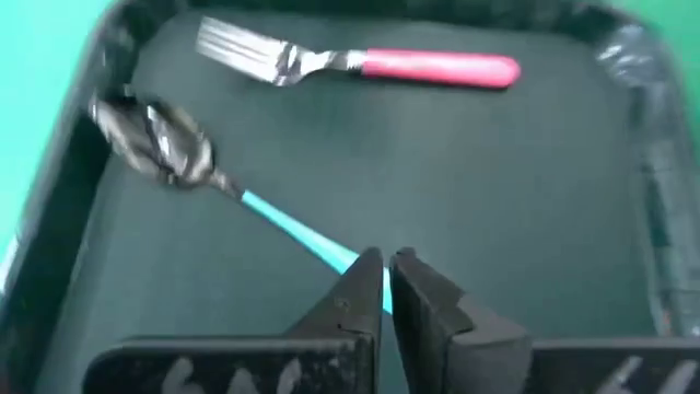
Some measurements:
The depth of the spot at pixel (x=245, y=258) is 0.20 meters.
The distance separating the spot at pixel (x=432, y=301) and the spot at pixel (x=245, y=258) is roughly 0.15 meters.
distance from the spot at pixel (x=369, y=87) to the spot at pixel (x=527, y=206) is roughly 0.12 meters
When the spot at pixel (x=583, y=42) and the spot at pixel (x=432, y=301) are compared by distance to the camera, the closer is the spot at pixel (x=432, y=301).
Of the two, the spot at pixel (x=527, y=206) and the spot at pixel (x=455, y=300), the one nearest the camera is the spot at pixel (x=455, y=300).
